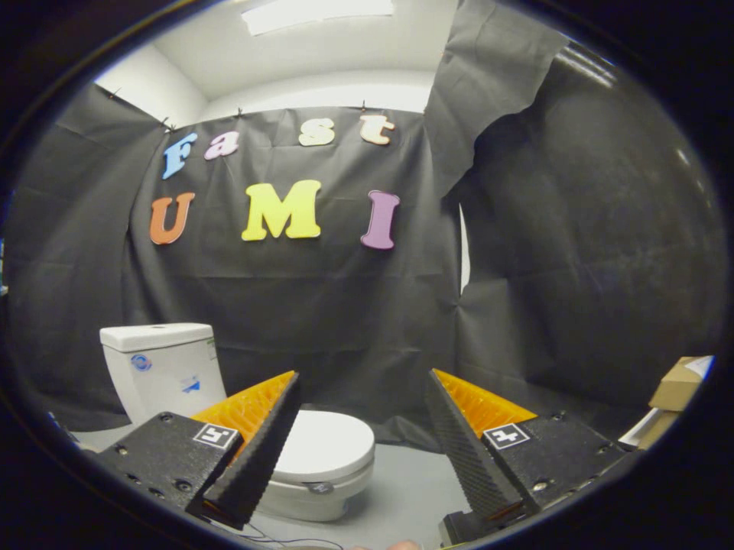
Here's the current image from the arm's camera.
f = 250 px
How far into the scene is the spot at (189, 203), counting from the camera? about 1044 millimeters
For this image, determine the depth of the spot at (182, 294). about 1033 millimeters
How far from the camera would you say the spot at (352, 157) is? about 1123 millimeters
